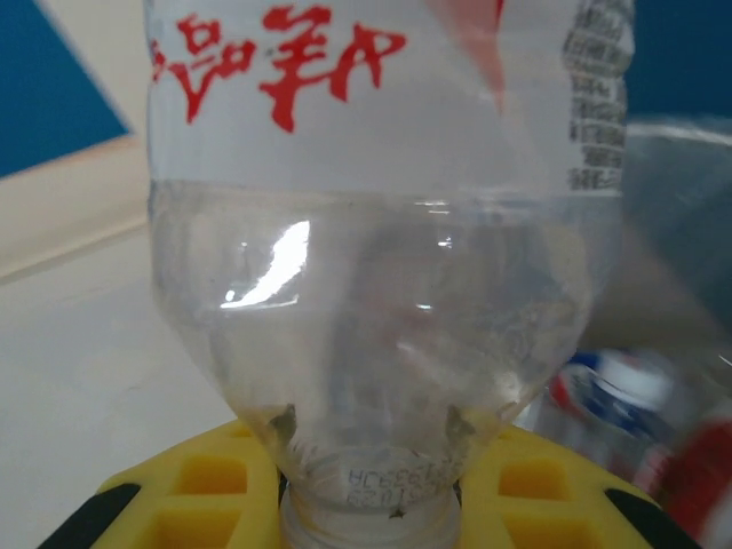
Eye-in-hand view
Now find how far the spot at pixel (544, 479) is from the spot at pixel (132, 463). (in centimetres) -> 49.3 centimetres
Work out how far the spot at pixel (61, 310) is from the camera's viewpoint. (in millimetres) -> 571 millimetres
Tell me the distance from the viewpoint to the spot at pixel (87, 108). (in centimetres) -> 50.7 centimetres
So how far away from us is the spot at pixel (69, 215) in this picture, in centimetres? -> 60.5 centimetres
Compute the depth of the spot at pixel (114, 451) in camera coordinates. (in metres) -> 0.461 metres
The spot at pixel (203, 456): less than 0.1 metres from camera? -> yes
